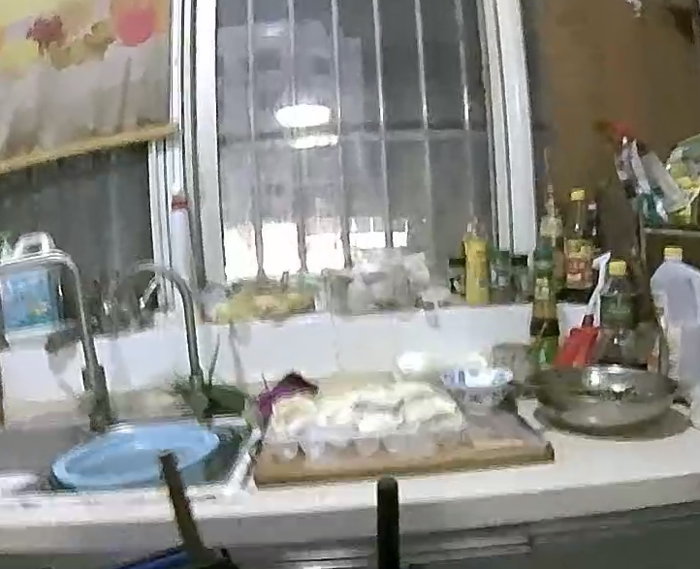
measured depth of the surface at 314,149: 1.4 meters
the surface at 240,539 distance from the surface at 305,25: 1.2 meters
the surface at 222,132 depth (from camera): 1.4 meters
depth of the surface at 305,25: 1.4 meters
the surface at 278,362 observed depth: 1.2 meters
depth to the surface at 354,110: 1.4 meters
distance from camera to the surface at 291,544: 0.7 meters
